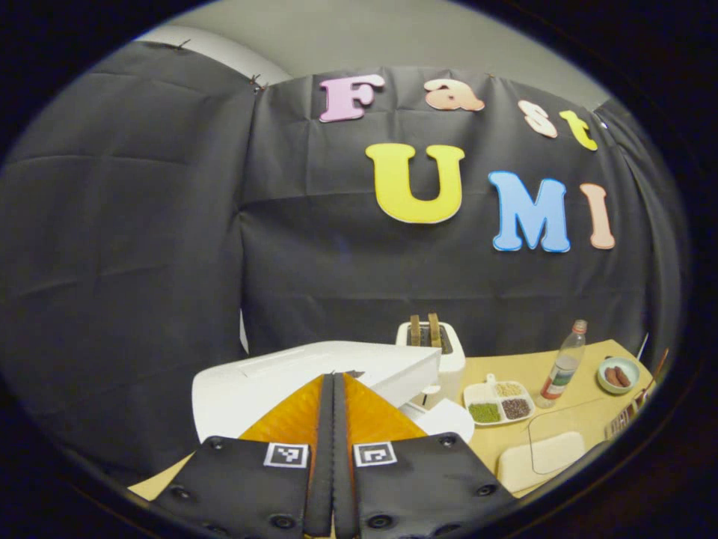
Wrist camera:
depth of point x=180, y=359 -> 63.0 centimeters
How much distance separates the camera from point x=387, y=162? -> 77.5 centimeters
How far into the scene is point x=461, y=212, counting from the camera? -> 74.8 centimeters
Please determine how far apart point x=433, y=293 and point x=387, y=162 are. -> 54.3 centimeters
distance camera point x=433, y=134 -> 74.3 centimeters
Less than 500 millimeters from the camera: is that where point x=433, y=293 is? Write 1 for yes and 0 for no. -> 0
